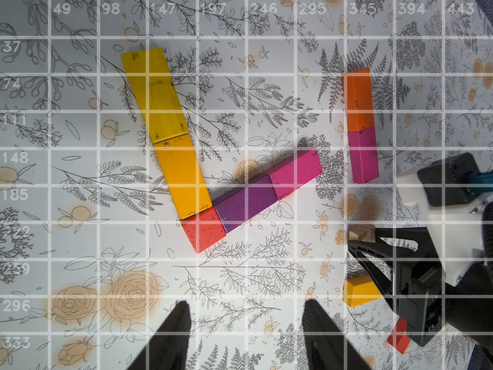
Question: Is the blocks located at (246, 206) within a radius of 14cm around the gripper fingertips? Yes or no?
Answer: Yes

